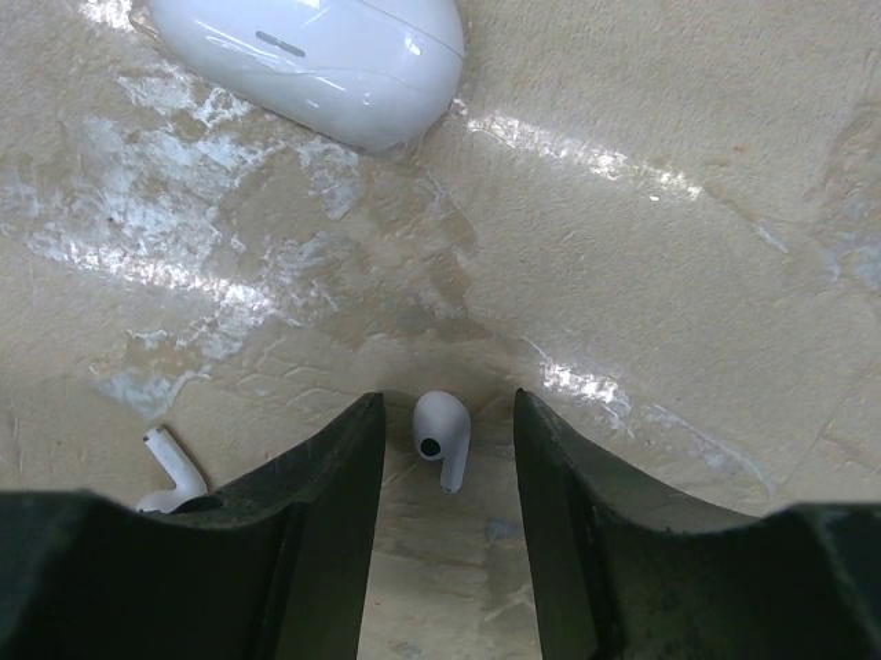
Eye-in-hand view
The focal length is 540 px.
How far away from the fingertips is the earbud seen at (441, 432), in mm?
About 9 millimetres.
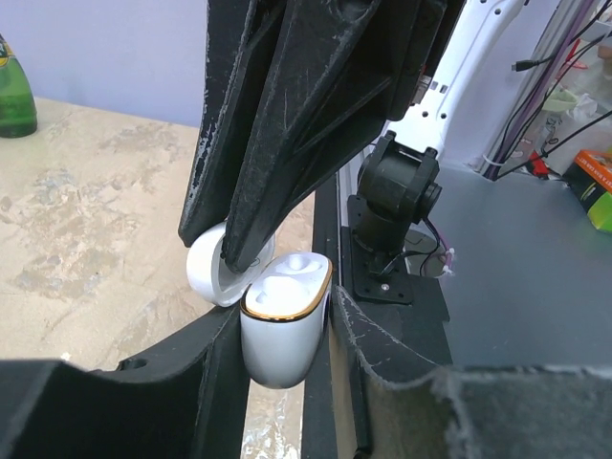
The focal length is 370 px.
How far away from the fingertips is the white charging case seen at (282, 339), in mm?
About 45 millimetres.
